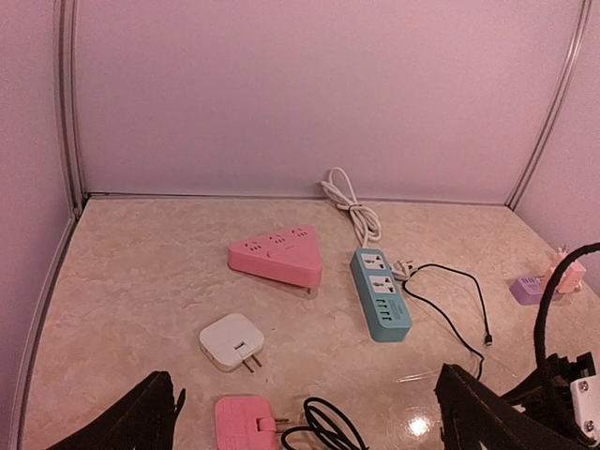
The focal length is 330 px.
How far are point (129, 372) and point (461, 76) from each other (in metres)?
0.804

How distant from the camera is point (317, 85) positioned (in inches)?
22.40

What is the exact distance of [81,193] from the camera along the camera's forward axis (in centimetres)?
52.7

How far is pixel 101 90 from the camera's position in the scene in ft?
1.493

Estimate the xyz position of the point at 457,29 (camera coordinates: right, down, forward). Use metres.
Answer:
(0.328, -0.413, 0.560)

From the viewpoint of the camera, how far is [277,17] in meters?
0.476

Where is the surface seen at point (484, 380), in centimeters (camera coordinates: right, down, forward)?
(25.1, 21.1, 37.2)

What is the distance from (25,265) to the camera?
13.26 inches

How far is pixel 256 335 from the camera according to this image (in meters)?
0.365

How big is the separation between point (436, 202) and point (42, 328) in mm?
880

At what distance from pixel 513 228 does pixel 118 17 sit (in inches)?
39.58

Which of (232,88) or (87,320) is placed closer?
(87,320)

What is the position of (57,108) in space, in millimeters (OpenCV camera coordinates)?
(-394, -190, 412)

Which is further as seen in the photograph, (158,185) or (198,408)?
(158,185)

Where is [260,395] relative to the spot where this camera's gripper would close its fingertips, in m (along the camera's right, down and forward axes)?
(-0.044, 0.128, 0.224)

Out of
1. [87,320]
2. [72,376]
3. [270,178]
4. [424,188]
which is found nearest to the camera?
[72,376]

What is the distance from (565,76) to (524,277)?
0.667 metres

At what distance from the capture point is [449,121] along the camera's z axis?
0.694 m

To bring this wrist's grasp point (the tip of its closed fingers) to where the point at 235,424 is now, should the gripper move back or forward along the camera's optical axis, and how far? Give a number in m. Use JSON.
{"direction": "forward", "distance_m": 0.176}

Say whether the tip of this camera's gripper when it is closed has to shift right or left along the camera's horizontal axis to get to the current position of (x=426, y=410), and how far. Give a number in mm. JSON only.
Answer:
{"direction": "right", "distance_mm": 145}

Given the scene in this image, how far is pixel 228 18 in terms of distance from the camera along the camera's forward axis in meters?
0.455

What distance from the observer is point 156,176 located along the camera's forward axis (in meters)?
0.584

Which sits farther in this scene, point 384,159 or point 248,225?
point 384,159

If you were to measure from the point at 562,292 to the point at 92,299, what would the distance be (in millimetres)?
841

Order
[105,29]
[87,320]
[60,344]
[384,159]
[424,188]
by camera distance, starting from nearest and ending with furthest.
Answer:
[60,344] < [87,320] < [105,29] < [384,159] < [424,188]

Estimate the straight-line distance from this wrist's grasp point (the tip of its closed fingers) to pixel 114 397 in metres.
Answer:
0.290

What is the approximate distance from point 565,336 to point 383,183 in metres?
0.521
